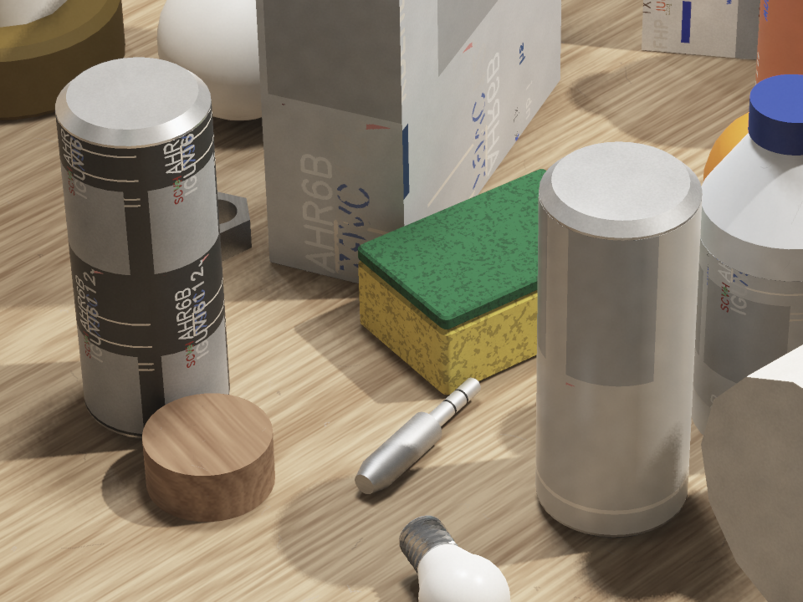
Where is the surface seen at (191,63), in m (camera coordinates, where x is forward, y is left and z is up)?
(1.241, 0.084, 0.095)

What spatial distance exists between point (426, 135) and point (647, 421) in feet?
0.586

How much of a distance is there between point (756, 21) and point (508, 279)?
0.231m

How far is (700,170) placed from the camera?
1.244 meters

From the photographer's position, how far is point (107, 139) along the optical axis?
103.3 centimetres

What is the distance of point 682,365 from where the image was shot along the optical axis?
3.377 ft

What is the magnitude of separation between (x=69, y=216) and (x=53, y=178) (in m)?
0.184

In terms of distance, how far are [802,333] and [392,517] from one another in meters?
0.155

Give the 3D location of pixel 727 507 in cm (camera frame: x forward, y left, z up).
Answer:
(85.0, -8.9, -5.7)

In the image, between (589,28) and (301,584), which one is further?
(589,28)

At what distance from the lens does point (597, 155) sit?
1015mm

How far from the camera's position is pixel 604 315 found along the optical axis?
100.4 cm

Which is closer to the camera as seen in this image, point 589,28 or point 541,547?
point 541,547

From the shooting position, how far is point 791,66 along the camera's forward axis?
4.050ft

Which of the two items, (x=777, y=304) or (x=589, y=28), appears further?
(x=589, y=28)

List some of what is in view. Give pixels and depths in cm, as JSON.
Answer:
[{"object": "can", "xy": [616, 337], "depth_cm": 100.9}, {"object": "plug", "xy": [411, 441], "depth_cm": 109.2}]

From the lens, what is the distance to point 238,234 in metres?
1.198

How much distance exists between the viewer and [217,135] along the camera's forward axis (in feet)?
4.168
